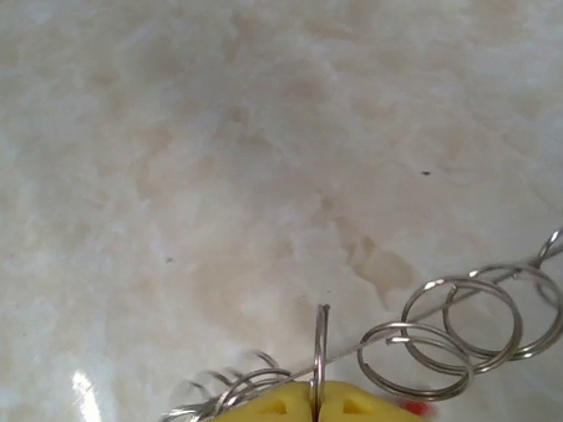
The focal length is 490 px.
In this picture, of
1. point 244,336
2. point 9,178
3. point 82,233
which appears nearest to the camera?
point 244,336

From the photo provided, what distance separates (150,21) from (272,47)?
109mm

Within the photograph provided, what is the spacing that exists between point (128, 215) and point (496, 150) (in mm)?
236

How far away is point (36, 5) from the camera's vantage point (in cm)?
43.8

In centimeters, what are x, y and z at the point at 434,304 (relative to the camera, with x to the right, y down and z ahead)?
(8.3, 5.1, 26.2)

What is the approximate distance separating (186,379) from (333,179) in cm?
14.5

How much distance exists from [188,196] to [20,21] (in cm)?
24.7

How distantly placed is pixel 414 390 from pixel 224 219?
14.9cm

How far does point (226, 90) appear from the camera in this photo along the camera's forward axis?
1.172 ft

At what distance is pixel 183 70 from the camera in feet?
1.224

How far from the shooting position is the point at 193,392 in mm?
263

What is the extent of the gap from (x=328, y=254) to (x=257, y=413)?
0.692 ft

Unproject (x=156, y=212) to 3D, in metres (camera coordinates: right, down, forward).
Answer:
(-0.080, 0.001, 0.320)

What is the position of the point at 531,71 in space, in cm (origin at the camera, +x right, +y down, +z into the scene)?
(16.8, -9.4, 31.9)

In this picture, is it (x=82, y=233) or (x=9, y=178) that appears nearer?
(x=82, y=233)

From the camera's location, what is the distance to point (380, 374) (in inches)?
9.85

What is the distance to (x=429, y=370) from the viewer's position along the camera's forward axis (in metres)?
0.247

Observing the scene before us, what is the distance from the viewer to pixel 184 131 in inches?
13.62

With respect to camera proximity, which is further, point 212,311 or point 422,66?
point 422,66

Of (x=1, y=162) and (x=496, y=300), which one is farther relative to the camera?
(x=1, y=162)

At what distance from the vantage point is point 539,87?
312 millimetres

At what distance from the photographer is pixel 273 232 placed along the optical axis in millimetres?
299

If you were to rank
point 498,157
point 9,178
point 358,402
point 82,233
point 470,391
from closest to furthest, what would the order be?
point 358,402
point 470,391
point 498,157
point 82,233
point 9,178
